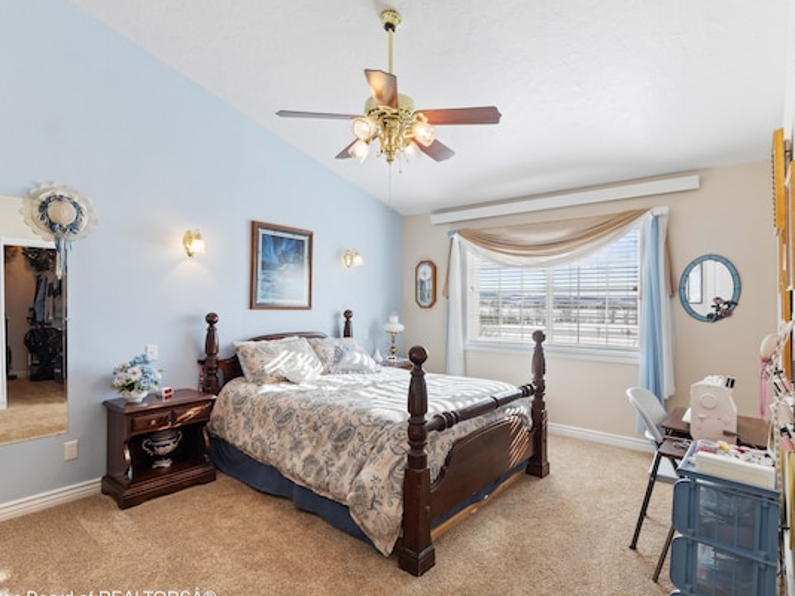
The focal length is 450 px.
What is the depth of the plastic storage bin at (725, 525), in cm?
156.0
